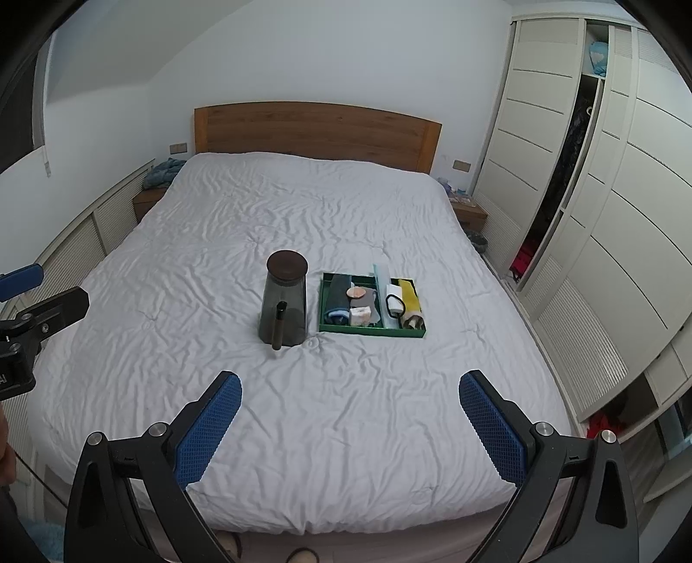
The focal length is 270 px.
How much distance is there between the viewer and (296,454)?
488 mm

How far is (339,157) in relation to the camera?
1775 millimetres

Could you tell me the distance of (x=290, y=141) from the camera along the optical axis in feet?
5.442

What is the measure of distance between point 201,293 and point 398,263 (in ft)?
2.323

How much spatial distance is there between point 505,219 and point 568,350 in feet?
3.379

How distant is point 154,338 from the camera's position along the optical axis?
23.61 inches

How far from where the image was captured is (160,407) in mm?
467

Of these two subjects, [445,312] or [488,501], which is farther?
[445,312]

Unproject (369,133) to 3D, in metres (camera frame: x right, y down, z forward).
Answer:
(0.155, -1.140, 1.665)

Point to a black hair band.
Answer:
[392, 303]

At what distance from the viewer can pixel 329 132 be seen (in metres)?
1.643

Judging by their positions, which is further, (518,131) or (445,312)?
(518,131)

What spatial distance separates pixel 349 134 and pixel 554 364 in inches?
80.97

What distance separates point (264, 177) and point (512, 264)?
5.863ft

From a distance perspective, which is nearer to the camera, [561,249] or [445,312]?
[445,312]

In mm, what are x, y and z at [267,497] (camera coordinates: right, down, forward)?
(-161, 407, 407)

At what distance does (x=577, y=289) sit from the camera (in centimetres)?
113.5

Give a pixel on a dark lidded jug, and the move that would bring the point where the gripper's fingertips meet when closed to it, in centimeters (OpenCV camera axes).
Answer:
(284, 299), offset (-14.4, -2.5, 47.3)

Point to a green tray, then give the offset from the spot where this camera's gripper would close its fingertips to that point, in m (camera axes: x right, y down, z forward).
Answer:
(372, 329), offset (0.069, 0.063, 0.625)

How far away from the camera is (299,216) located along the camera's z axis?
1163mm
